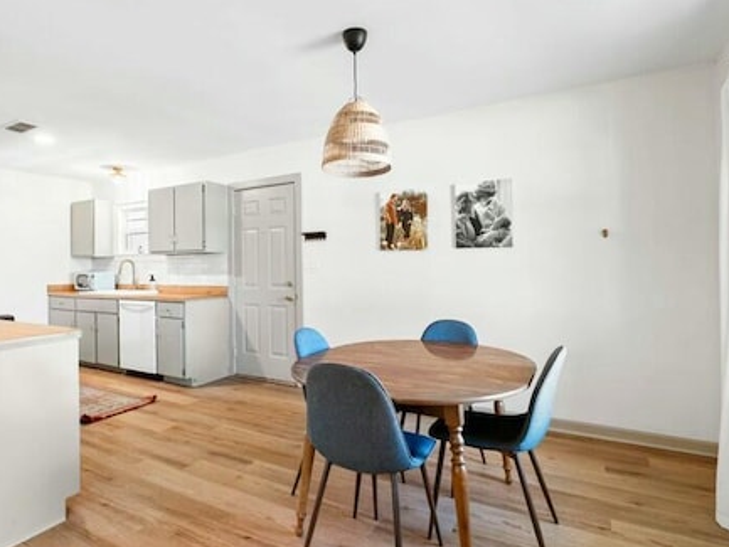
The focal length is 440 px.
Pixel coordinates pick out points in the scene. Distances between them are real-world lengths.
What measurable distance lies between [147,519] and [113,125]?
119 inches

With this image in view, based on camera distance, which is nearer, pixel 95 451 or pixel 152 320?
pixel 95 451

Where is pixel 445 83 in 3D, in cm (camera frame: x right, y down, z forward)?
(52, -129, 306)

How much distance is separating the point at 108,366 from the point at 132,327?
0.64m

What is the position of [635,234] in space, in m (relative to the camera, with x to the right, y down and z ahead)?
(1.74, -0.26, 3.19)

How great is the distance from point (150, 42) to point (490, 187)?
99.7 inches

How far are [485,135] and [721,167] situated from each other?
4.97 feet

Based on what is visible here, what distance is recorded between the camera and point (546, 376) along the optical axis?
1.87 meters

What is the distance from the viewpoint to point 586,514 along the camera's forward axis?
232cm

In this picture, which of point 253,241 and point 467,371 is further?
point 253,241

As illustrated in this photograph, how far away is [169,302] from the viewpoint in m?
4.22

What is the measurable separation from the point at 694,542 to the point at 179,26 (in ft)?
10.9

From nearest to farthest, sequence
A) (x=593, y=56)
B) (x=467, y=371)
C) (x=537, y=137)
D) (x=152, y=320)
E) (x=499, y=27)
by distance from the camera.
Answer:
(x=467, y=371) < (x=499, y=27) < (x=593, y=56) < (x=537, y=137) < (x=152, y=320)

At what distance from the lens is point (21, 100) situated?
110 inches

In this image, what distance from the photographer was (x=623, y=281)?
3219mm

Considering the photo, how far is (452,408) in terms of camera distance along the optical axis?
174 centimetres

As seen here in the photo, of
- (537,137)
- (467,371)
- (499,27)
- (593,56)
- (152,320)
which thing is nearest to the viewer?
(467,371)

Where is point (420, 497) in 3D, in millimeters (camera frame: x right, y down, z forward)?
(268, 1166, 2406)

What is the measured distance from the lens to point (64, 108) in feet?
9.81

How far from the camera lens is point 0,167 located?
4.55m

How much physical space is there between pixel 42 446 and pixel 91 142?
3.06 meters

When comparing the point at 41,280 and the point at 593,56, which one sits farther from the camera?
the point at 41,280

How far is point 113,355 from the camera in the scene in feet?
15.0
